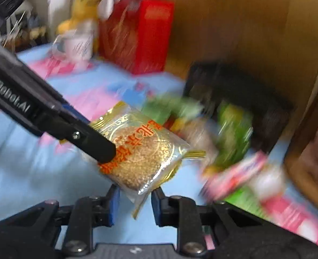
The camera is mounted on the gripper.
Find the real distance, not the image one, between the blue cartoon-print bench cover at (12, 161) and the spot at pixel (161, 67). 41.0 cm
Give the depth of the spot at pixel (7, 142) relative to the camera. 24.1 cm
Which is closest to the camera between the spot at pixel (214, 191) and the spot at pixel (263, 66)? the spot at pixel (214, 191)
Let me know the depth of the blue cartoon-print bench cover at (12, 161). 21.8 cm
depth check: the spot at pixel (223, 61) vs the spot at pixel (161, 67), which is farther the spot at pixel (161, 67)
